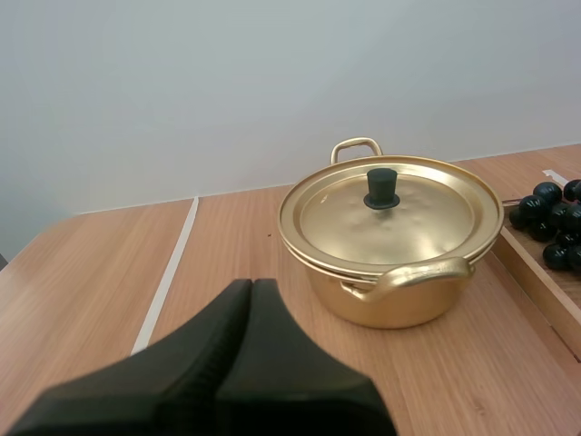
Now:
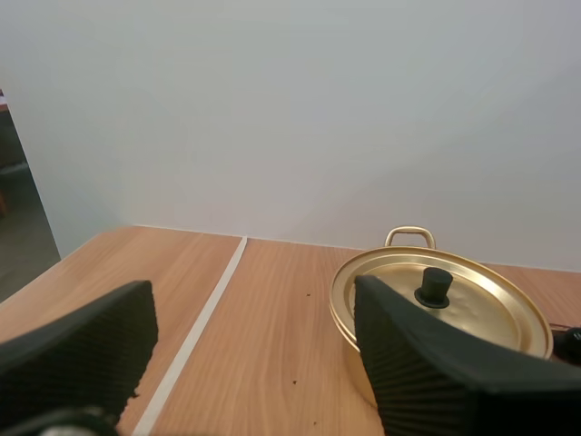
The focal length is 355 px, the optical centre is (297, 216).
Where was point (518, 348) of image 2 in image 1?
[472, 224]
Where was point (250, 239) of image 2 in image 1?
[201, 198]
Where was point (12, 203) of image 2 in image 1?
out of view
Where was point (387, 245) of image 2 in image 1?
[333, 163]
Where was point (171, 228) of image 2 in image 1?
[117, 208]
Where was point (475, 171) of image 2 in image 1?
[409, 69]
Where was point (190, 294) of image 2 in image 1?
[147, 265]
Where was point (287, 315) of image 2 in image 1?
[250, 259]
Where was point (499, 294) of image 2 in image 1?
[447, 180]
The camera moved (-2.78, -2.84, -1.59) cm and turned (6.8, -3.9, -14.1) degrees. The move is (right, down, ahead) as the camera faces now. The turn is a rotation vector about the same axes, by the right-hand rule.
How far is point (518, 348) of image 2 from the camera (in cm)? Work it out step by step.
Same point in image 1: (472, 224)
Lens distortion: small
Corrected for the turn = (472, 224) rotated by (-6.8, 3.9, 14.1) degrees = (493, 315)
Shift in y = 315 - 348 = -33 px
Pixels from centre = 315 - 216 = 99 px
Depth = (focal length · move down - pixels from centre · move ahead) / shift = (355 · (-2.84) - 99 · (-1.59)) / (-33) = (-1008.2 - (-157.41)) / (-33) = -850.79 / (-33) = 25.8 cm
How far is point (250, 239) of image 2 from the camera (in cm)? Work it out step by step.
Same point in image 1: (201, 198)
Lens distortion: small
Corrected for the turn = (201, 198) rotated by (-6.8, 3.9, 14.1) degrees = (229, 220)
Shift in x = 229 - 250 = -21 px
Pixels from centre = 229 - 297 = -68 px
Depth = (focal length · move right - pixels from centre · move ahead) / shift = (355 · (-2.78) - (-68) · (-1.59)) / (-21) = (-986.9 - 108.12) / (-21) = -1095.02 / (-21) = 52.1 cm
